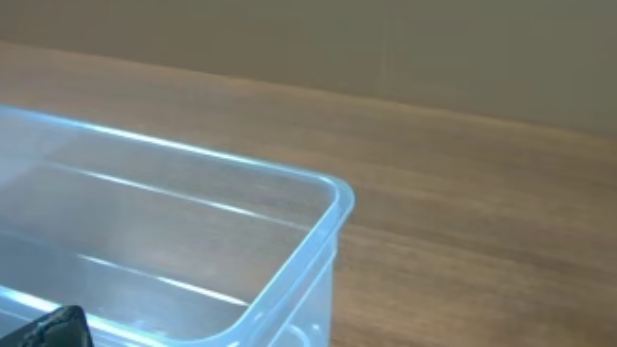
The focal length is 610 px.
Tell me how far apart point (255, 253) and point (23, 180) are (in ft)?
0.56

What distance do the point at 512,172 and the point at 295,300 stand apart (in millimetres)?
321

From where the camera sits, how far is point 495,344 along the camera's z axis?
1.145ft

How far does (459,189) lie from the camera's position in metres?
0.50

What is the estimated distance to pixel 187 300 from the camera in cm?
39.6

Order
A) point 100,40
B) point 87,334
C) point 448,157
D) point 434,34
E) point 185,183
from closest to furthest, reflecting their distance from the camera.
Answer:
1. point 87,334
2. point 185,183
3. point 448,157
4. point 434,34
5. point 100,40

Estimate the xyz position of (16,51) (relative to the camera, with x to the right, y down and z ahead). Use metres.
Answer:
(-0.362, -0.156, 0.820)

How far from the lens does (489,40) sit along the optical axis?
1.911 ft

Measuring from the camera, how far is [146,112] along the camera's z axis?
64.9 cm

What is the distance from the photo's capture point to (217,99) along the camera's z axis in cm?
67.7

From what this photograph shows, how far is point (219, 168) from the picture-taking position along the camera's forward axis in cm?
33.8

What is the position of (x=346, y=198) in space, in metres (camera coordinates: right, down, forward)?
(0.019, 0.012, 0.300)

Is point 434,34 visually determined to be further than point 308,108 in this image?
No

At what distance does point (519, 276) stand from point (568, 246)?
0.05 metres

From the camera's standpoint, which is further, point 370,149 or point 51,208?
point 370,149

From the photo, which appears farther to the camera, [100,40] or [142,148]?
[100,40]

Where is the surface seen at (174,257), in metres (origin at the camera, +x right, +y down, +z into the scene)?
(-0.080, 0.050, 0.399)

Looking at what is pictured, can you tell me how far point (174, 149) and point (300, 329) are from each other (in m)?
0.12

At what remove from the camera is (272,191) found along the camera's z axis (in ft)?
1.07

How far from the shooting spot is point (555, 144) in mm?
563

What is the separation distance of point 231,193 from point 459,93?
356 mm

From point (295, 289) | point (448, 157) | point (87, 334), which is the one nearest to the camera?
point (87, 334)

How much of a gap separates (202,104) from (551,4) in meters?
0.37
